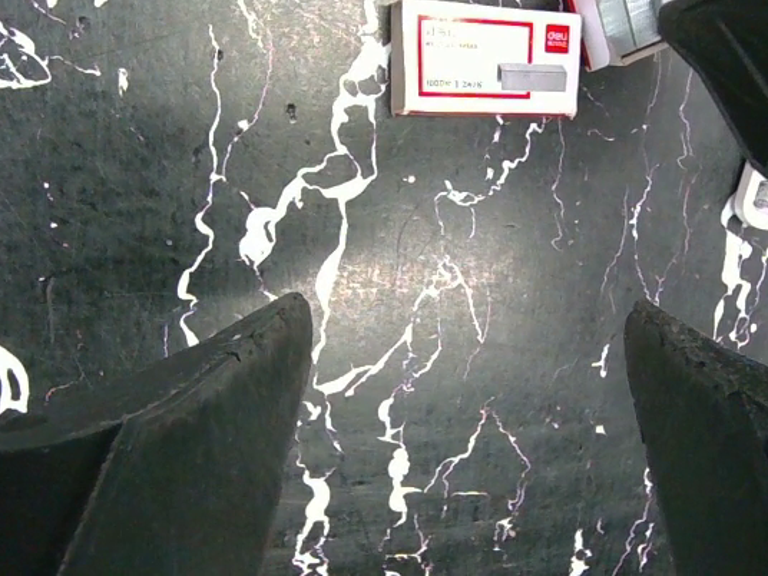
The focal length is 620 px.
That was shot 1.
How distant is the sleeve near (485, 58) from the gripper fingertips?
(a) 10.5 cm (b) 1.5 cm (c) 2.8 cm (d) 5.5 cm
(a)
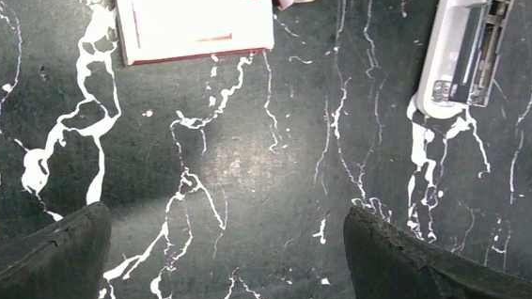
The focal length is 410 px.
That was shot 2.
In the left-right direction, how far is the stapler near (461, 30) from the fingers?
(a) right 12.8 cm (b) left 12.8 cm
(a)
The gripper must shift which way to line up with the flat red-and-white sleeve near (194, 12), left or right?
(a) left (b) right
(a)
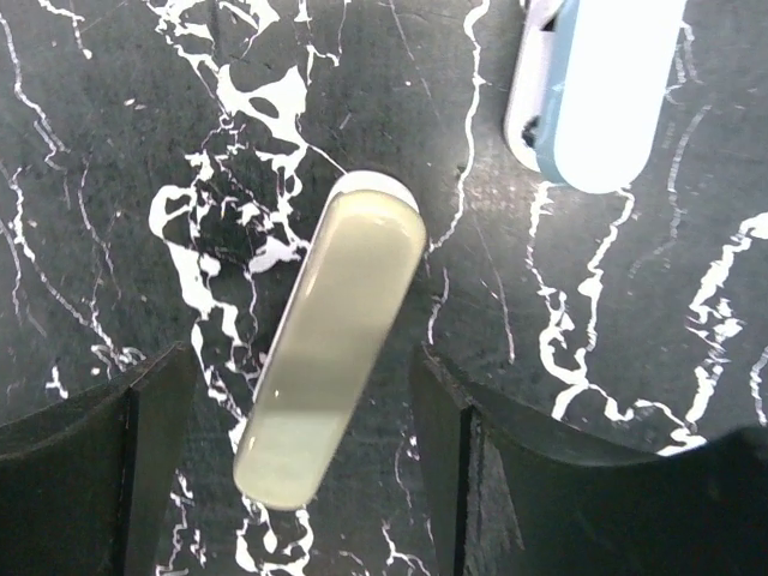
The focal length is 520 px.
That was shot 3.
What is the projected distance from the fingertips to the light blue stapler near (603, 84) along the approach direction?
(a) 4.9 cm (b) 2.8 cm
(b)
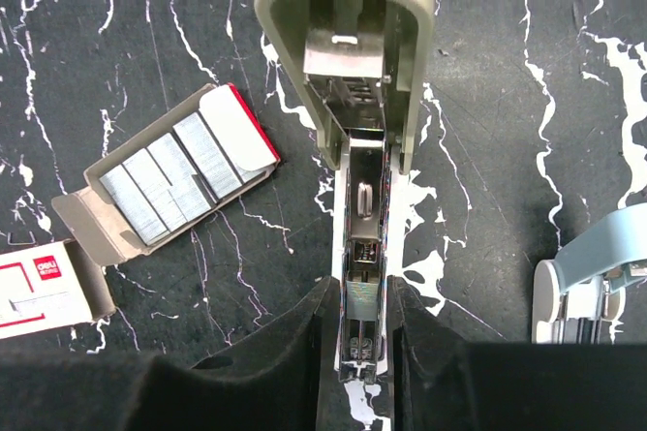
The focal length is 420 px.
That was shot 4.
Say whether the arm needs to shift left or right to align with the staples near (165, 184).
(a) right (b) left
(b)
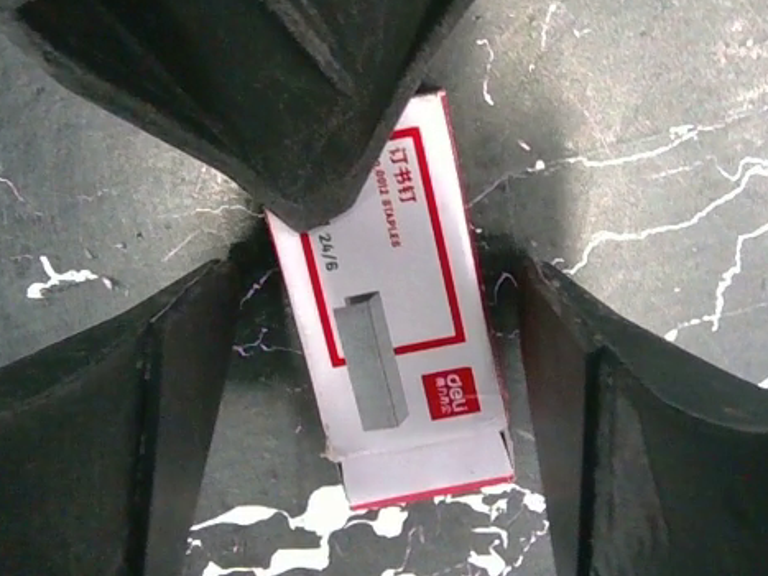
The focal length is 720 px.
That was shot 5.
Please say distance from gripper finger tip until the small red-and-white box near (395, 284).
1.1 cm
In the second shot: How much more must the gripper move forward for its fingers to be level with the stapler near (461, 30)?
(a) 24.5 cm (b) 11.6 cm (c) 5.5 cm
(b)
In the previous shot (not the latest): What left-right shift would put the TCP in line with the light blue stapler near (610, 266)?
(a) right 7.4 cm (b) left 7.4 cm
(a)
